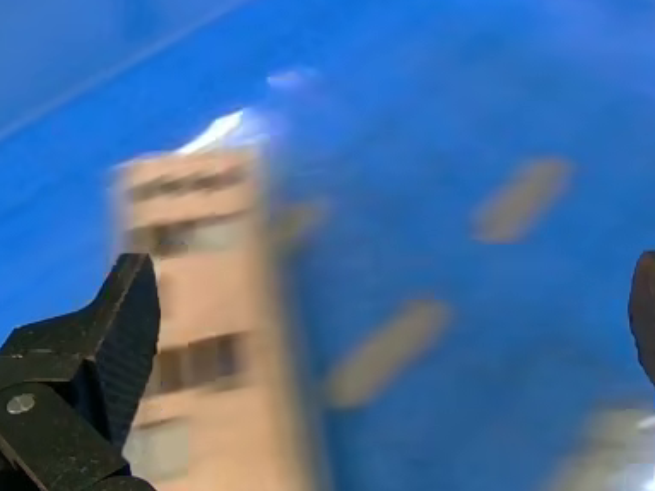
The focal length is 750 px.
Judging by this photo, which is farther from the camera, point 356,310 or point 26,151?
point 26,151

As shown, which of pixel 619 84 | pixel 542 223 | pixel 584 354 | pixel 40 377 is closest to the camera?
pixel 40 377

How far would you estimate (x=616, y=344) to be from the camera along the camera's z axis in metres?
0.229

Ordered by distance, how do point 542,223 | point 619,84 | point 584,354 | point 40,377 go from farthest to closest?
point 619,84
point 542,223
point 584,354
point 40,377

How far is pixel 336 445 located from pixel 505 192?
0.373 ft

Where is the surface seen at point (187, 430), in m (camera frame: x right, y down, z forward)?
(-0.036, 0.048, 0.195)

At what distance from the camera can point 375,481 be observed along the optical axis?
204 mm

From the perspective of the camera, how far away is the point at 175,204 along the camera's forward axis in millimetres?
243

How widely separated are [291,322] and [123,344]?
105mm

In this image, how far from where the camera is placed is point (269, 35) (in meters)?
0.327

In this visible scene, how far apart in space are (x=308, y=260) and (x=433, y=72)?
0.110 meters

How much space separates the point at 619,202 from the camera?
0.872 feet

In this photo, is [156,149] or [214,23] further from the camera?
[214,23]

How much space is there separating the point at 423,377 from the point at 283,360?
4.4 cm

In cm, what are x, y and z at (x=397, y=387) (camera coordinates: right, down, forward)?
(2.1, 4.2, 22.1)

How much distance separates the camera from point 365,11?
1.106 ft

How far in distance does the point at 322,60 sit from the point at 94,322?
0.211 m

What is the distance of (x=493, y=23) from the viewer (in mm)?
331

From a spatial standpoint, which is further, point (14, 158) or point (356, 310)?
point (14, 158)

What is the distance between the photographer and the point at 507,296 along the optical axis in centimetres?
24.1

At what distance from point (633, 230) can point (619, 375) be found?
6.0cm

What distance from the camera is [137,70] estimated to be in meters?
0.311

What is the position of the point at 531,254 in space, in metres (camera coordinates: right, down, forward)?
(0.069, 0.003, 0.251)
